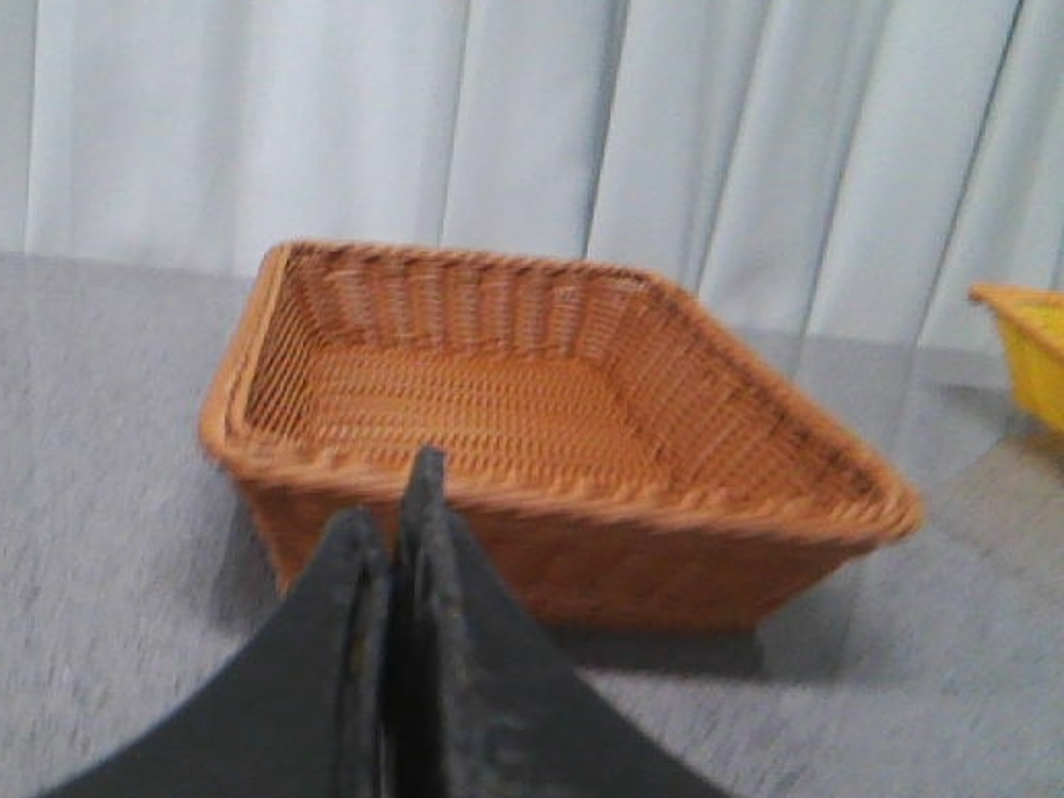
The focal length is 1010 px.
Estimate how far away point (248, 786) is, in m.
0.060
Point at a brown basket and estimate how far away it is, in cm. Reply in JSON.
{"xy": [557, 431], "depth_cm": 50.3}
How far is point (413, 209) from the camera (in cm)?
78.2
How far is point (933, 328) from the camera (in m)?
0.831
